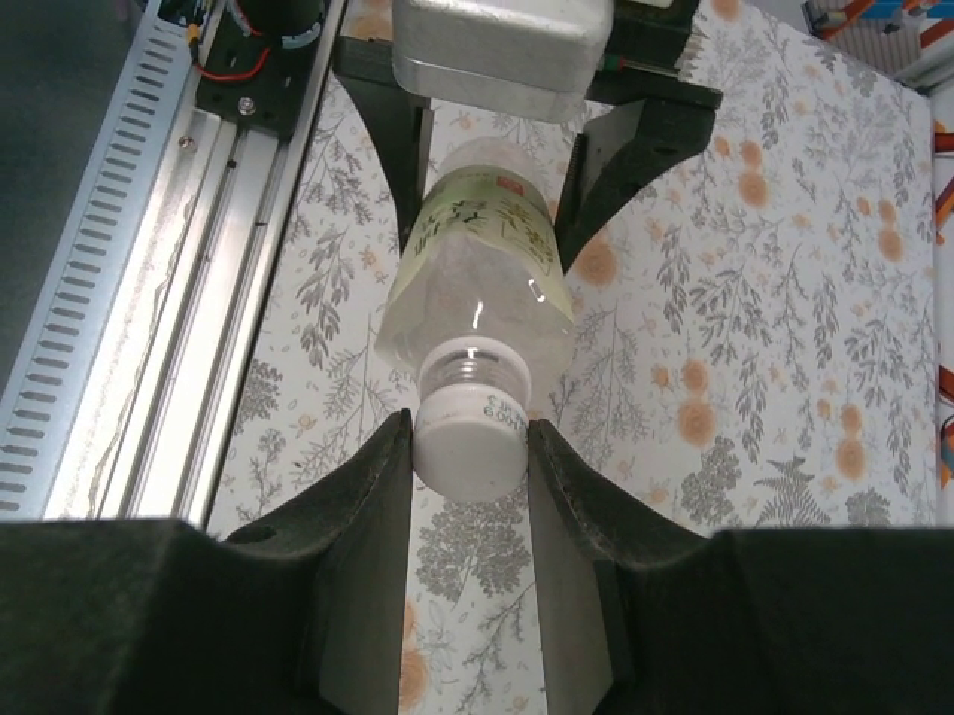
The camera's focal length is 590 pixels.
the white cap at (471, 425) depth estimate: 136 mm.
the bottle at (479, 313) depth estimate: 176 mm.
the white cap at (471, 425) width estimate: 27 mm.
